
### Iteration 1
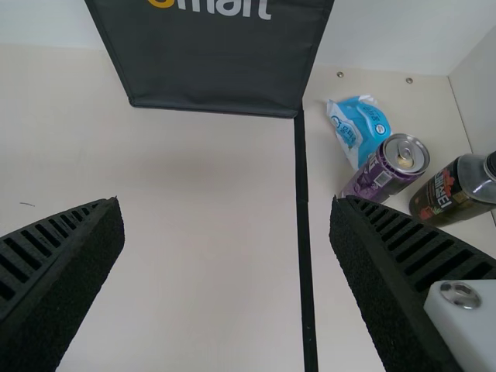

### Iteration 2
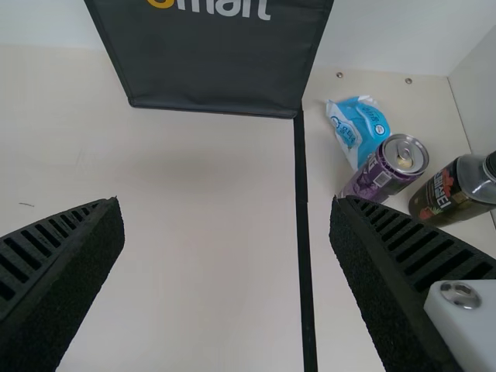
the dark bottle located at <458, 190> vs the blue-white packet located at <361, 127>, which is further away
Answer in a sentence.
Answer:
That would be the blue-white packet.
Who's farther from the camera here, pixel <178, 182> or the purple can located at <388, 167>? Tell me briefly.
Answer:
Farther: pixel <178, 182>
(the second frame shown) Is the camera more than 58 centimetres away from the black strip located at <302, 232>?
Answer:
No.
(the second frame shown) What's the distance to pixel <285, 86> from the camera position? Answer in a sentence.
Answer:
That's 47.1 centimetres.
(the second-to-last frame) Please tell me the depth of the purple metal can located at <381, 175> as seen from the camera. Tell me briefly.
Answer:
35.2 centimetres from the camera.
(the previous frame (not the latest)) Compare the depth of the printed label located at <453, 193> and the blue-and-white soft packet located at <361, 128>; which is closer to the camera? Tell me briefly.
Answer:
The printed label, it seems.
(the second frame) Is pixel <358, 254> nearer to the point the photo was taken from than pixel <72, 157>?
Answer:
Yes.
